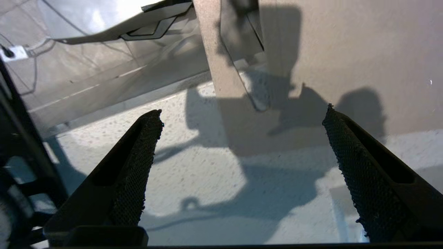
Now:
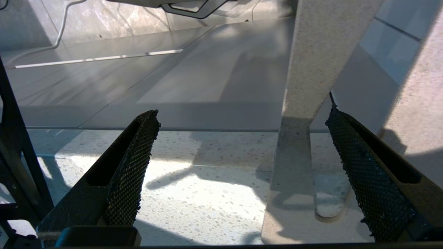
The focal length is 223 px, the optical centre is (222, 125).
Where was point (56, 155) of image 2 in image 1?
[57, 135]
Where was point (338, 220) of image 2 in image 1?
[274, 109]
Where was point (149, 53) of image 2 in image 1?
[119, 76]
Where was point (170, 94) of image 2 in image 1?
[142, 88]
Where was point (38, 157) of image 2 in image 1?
[44, 141]
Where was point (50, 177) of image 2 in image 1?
[56, 161]
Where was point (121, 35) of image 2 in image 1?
[91, 75]
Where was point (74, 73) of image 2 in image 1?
[55, 108]
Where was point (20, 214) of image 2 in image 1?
[38, 187]
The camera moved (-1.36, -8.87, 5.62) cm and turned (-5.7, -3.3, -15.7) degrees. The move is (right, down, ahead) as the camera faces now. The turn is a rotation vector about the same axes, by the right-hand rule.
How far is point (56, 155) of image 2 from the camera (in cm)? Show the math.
Match in image 1: (57, 135)
Lens distortion: small
Without the rotation = (57, 135) rotated by (5.7, 3.3, 15.7) degrees = (81, 71)
Shift in y = 71 − 155 = -84 px
Pixels from centre = 71 − 125 = -54 px
Depth = (focal length × move down − pixels from centre × move ahead) / shift = (223 × (-8.87) − (-54) × 5.62) / (-84) = (-1978.01 − (-303.48)) / (-84) = -1674.53 / (-84) = 19.9 cm
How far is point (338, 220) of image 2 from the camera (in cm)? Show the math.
Match in image 1: (274, 109)
Lens distortion: small
Without the rotation = (274, 109) rotated by (5.7, 3.3, 15.7) degrees = (294, 103)
Shift in y = 103 − 220 = -117 px
Pixels from centre = 103 − 125 = -22 px
Depth = (focal length × move down − pixels from centre × move ahead) / shift = (223 × (-8.87) − (-22) × 5.62) / (-117) = (-1978.01 − (-123.64)) / (-117) = -1854.37 / (-117) = 15.8 cm
